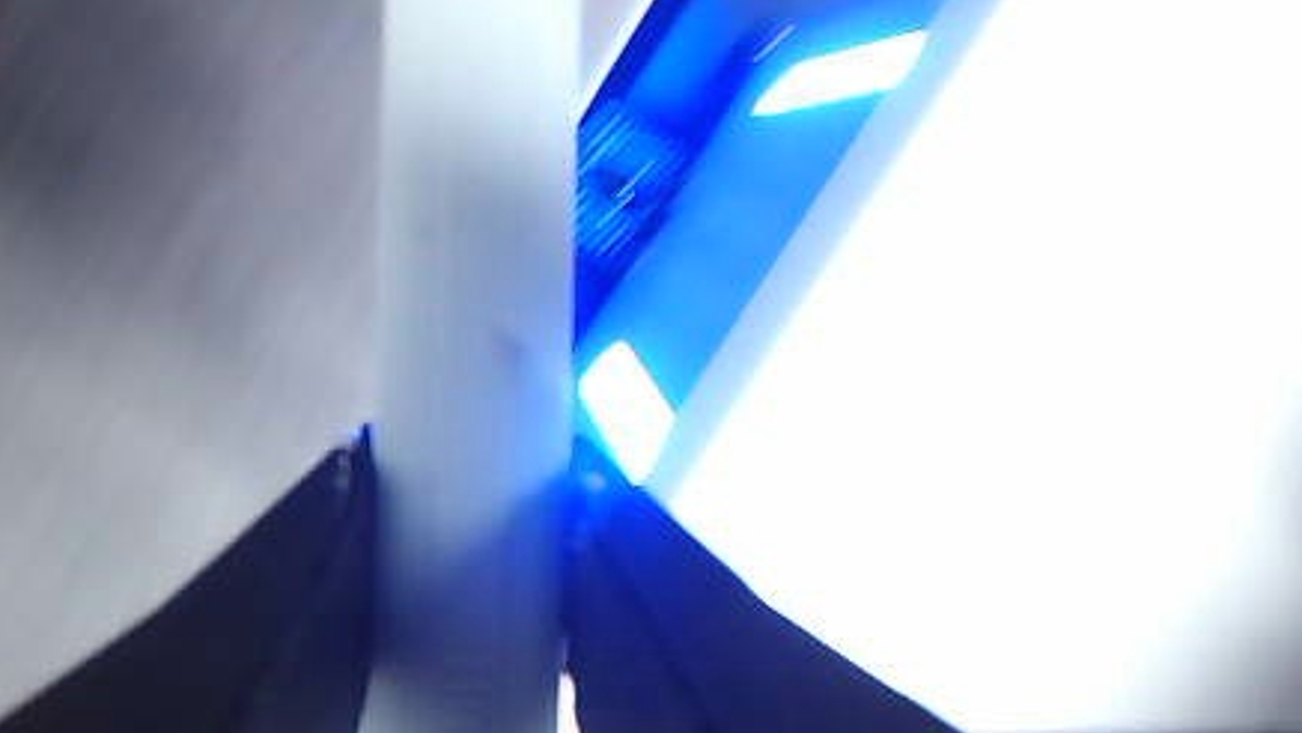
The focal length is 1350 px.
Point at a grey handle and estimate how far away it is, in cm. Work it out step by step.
Position in the image: (487, 93)
Opposite edges: (383, 204), (571, 211)
Apparent size = sqrt((571 - 383)^2 + (211 - 204)^2) = 188 px
Actual size ≈ 1.6 cm
Depth = focal length * actual size / apparent size = 1350 * 1.6 / 188 = 11.5 cm
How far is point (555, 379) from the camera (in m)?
0.114
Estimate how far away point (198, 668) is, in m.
0.087
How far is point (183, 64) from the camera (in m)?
0.211
